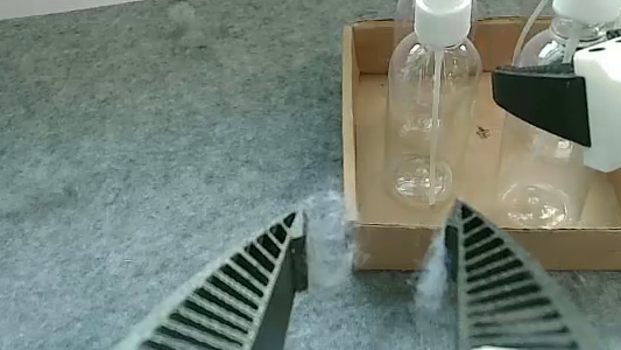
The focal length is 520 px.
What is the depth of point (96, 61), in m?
0.38
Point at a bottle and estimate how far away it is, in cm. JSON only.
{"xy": [435, 63], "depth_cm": 22.3}
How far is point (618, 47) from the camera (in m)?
0.17
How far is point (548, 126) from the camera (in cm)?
18.7
